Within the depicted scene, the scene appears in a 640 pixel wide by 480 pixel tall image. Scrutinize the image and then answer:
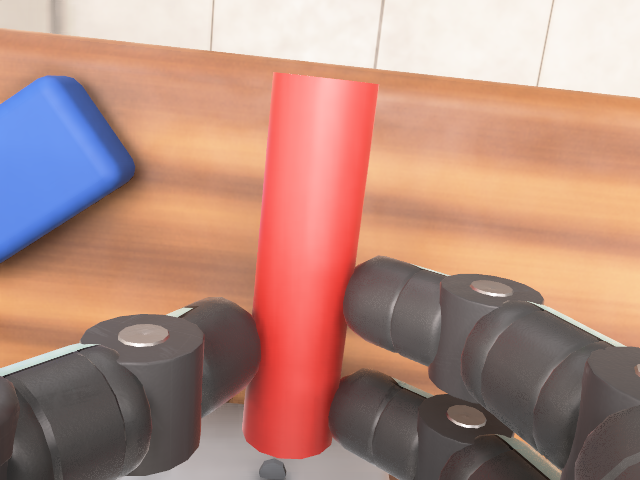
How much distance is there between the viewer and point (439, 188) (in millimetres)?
298

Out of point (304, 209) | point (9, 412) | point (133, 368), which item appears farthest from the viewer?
point (304, 209)

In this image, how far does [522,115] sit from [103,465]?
249 mm

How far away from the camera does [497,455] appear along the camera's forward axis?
12.0 cm

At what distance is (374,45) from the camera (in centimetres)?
109.1

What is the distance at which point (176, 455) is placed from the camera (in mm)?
120

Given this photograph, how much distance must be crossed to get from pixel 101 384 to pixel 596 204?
26.5 cm

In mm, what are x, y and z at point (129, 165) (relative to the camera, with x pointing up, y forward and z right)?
(35, 281, -89)

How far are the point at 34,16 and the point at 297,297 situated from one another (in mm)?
1060

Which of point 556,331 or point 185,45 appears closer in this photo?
point 556,331

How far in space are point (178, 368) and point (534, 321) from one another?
6.7cm

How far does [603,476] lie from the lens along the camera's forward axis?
0.248 ft

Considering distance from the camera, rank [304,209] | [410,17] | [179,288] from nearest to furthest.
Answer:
1. [304,209]
2. [179,288]
3. [410,17]

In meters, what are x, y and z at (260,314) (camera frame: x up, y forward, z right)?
(-0.018, 0.143, -0.014)

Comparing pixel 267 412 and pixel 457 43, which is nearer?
pixel 267 412

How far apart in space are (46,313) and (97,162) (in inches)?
3.98

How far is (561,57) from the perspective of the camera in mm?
1094

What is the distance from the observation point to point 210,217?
0.30m

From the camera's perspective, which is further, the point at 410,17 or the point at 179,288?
the point at 410,17

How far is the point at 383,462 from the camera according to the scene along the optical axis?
0.455 ft

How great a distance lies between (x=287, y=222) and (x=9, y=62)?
22.0cm

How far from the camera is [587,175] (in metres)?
0.30

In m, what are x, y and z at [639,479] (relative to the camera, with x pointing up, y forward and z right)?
(-0.028, 0.070, 0.037)
